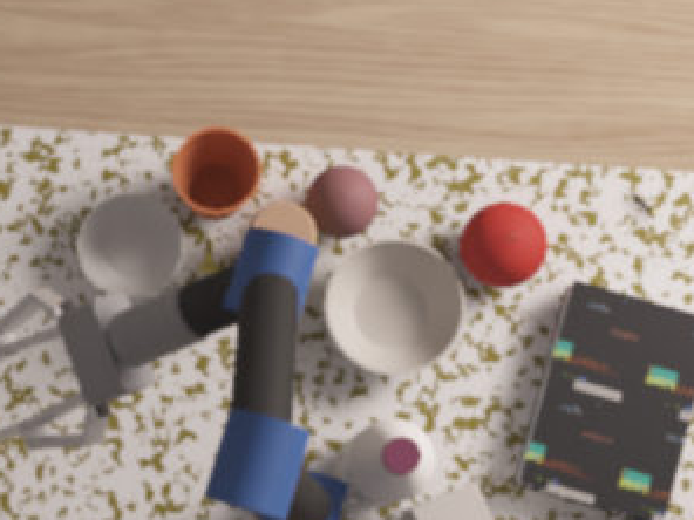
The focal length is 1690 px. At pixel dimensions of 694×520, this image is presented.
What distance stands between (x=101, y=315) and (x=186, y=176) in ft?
0.990

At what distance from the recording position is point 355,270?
61.08 inches

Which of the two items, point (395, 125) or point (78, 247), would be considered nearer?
point (78, 247)

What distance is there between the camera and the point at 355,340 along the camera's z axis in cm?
154.6

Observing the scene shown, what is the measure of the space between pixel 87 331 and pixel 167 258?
11.26 inches

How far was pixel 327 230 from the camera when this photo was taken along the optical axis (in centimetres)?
153.1

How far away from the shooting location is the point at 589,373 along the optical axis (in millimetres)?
1541

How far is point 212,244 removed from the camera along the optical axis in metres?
1.551

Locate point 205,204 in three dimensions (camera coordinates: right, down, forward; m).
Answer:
(-0.131, -0.051, 1.565)

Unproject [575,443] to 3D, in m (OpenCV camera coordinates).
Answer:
(0.201, 0.164, 1.529)

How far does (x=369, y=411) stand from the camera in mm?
1549

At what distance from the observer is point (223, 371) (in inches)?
60.75

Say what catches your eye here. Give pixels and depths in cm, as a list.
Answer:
- book (615,401): 153.9 cm

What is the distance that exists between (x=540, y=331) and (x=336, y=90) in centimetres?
84.6

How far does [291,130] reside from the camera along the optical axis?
233.0cm

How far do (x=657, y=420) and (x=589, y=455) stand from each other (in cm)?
6.8
